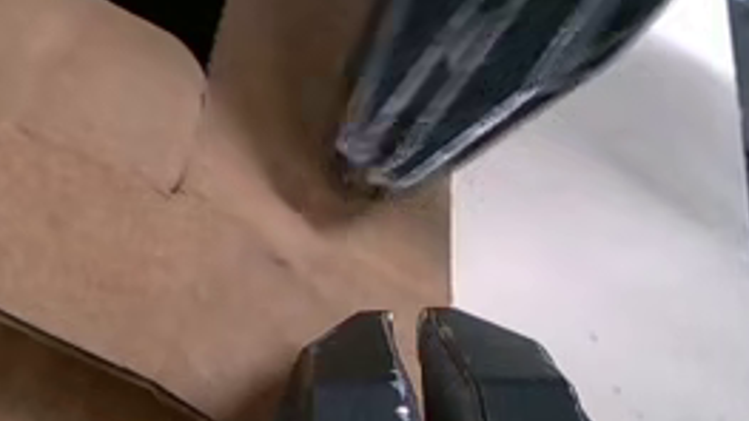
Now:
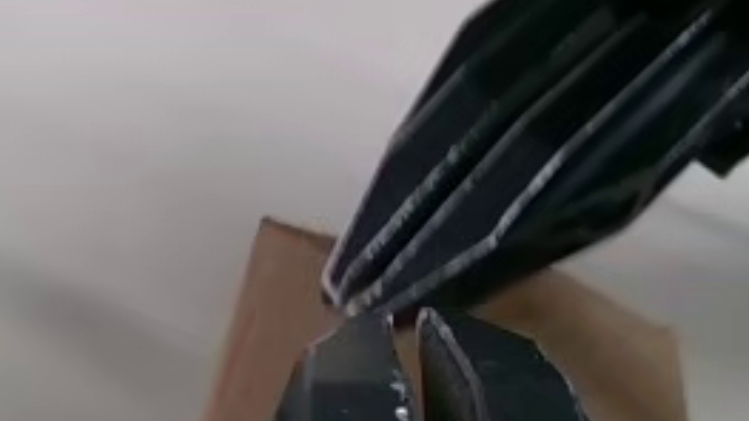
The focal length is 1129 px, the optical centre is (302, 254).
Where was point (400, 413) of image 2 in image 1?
on the gripper
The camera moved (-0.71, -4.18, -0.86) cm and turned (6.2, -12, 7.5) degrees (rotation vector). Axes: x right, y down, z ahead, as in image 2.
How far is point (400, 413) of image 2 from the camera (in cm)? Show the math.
In image 1: it moves with the camera, so can't triangulate
Estimated depth ≈ 7.4 cm
